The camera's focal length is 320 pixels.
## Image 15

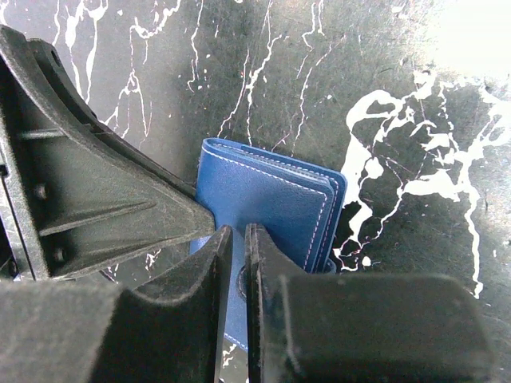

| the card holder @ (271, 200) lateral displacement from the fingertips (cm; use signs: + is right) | 1.5 |
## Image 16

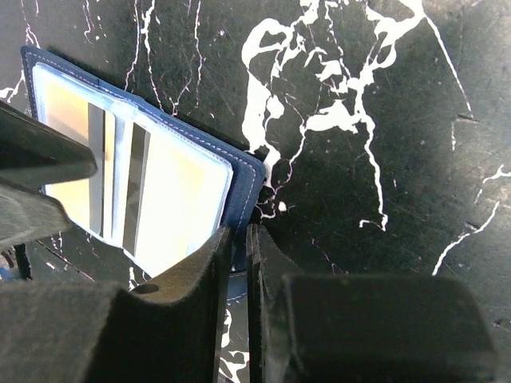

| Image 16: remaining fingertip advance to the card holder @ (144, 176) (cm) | 2.8 |
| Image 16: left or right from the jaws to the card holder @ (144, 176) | left |
